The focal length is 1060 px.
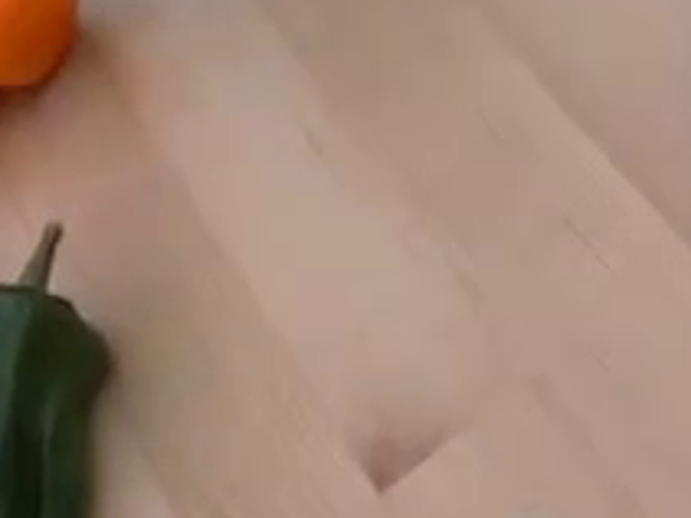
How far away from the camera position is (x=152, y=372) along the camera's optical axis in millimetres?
307

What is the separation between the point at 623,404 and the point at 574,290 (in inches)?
1.30

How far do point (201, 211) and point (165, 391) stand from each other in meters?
0.053

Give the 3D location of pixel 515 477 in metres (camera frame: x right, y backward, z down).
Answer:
(0.039, -0.246, 0.050)

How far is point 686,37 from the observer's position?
0.906ft

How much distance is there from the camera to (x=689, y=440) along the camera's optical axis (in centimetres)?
23.0

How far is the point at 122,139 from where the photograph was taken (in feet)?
1.146

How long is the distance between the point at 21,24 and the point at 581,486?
0.717 ft

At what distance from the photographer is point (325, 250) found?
298 millimetres

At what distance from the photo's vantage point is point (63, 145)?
359 mm

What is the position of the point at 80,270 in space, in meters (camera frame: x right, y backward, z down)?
(-0.073, -0.334, 0.005)

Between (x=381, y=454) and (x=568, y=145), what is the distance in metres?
0.092

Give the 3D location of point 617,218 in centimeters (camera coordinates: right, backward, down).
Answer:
(6.7, -26.3, -1.1)

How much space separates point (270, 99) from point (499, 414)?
124 millimetres

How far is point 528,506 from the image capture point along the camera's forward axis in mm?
241

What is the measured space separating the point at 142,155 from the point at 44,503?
0.108 m

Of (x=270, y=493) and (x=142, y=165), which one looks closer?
(x=270, y=493)

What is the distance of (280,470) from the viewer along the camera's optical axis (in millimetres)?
276

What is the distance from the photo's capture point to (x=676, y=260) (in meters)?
0.251
